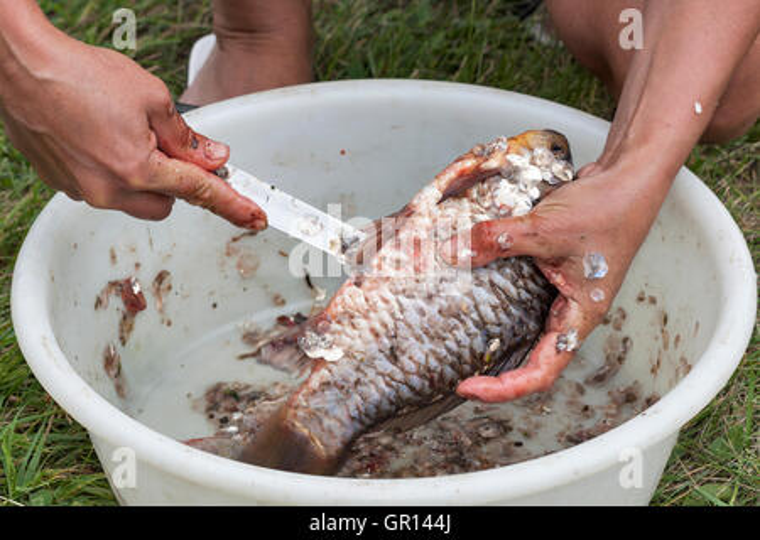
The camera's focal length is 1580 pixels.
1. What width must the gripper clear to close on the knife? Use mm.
Somewhere near 23 millimetres.
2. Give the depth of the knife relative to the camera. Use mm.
That's 1020 millimetres.
